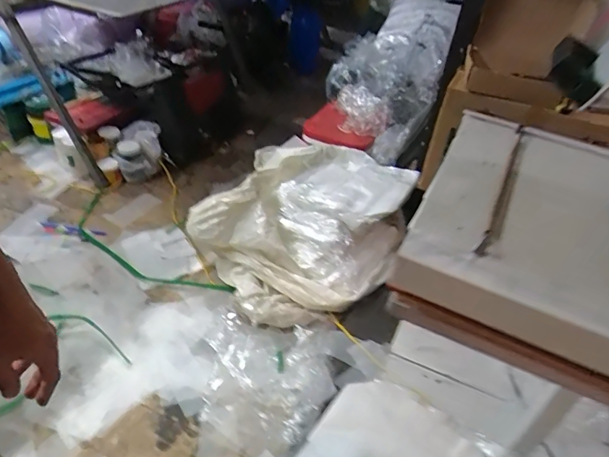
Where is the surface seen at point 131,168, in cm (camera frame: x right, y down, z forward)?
(-80.2, -28.1, 206.7)

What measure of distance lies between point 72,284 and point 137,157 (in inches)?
27.26

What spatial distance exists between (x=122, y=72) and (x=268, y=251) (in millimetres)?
1489

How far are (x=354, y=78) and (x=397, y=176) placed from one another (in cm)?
70.2

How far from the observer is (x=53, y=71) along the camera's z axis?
2438 mm

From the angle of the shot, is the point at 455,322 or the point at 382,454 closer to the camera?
the point at 455,322

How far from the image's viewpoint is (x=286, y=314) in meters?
1.466

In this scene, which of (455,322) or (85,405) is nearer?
(455,322)

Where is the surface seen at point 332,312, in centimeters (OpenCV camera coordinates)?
(10.1, 30.5, 160.6)

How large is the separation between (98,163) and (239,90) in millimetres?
955

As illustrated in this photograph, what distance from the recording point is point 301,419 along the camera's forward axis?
1.195m

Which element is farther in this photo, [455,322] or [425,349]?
[425,349]

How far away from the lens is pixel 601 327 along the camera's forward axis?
0.378 meters

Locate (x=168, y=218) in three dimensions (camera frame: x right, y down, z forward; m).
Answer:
(-0.591, -0.046, 1.935)

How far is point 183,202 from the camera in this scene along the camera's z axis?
2.039m

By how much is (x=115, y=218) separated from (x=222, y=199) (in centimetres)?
68.8

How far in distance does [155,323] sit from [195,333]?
0.154 m

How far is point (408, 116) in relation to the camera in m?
2.037

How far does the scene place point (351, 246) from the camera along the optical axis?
5.143 ft

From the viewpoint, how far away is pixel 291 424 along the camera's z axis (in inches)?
46.62

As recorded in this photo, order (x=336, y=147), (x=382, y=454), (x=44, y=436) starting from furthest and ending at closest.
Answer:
(x=336, y=147), (x=44, y=436), (x=382, y=454)

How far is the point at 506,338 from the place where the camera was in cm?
42.7

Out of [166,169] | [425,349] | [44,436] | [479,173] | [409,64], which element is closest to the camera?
[479,173]
